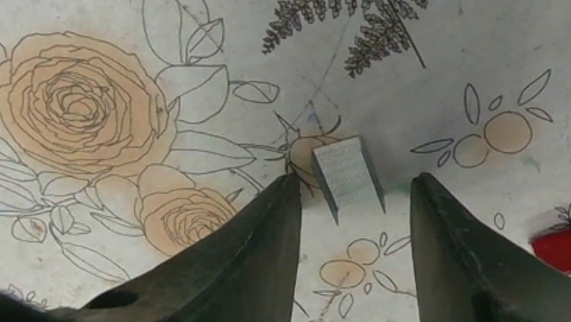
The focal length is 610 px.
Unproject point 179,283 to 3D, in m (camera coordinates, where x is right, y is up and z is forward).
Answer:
(-0.013, -0.016, 0.082)

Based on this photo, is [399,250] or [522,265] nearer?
[522,265]

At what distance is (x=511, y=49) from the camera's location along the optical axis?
126 mm

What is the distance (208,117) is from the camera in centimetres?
14.1

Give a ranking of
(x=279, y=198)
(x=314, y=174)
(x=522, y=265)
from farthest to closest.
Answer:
(x=314, y=174)
(x=279, y=198)
(x=522, y=265)

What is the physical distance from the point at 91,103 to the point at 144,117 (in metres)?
0.01

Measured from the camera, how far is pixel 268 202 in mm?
120

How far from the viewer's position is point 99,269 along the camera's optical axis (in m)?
0.17

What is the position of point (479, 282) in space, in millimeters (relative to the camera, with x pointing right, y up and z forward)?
(25, -16, 77)

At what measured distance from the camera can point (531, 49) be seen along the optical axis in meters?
0.12

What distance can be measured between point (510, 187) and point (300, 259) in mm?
59

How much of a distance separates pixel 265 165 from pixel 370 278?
1.90 inches

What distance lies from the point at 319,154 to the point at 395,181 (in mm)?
21

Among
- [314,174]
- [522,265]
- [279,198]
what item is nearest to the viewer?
[522,265]

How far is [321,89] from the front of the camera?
5.30 inches

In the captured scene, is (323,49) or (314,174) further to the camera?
(314,174)

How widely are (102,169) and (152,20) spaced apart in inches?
1.69

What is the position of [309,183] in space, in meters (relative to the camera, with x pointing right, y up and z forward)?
(0.006, -0.005, 0.151)

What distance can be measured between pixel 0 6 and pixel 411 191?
9.8 cm

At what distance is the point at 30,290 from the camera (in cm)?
17.9

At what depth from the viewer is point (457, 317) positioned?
0.251ft

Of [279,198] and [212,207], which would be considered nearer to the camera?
[279,198]

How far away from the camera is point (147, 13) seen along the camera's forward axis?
12.6cm
